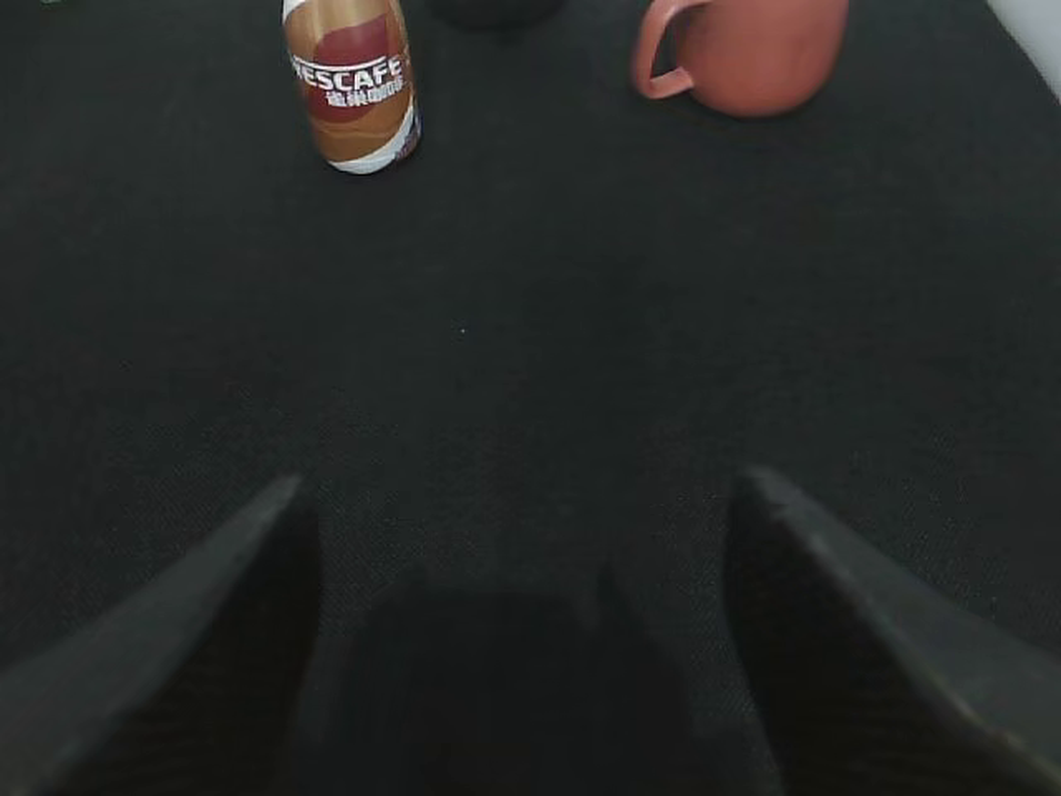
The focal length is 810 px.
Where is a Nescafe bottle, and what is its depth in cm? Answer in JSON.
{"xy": [347, 83], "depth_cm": 25.9}
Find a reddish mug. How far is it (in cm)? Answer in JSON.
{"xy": [745, 48], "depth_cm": 27.9}
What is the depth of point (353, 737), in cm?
18.5
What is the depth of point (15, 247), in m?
0.29
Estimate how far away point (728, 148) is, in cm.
30.2
